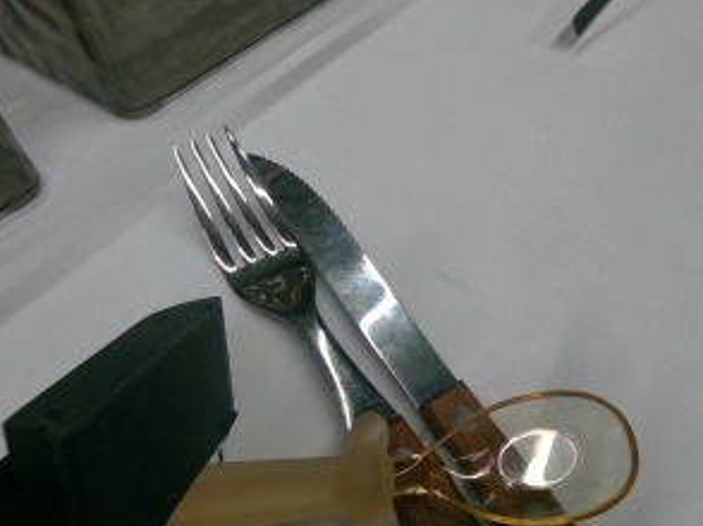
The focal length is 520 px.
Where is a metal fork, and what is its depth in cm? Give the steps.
Position in the image: (261, 259)
Endpoints: (248, 303), (312, 266)
Apparent size = √((312 − 248)² + (303 − 266)²) = 74 px
Actual size ≈ 2.1 cm
Depth = focal length × actual size / apparent size = 520 × 2.1 / 74 = 14.8 cm
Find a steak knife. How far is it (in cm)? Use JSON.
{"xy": [426, 388], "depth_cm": 13.2}
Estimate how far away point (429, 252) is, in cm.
16.6
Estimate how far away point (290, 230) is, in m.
0.160
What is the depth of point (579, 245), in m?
0.174
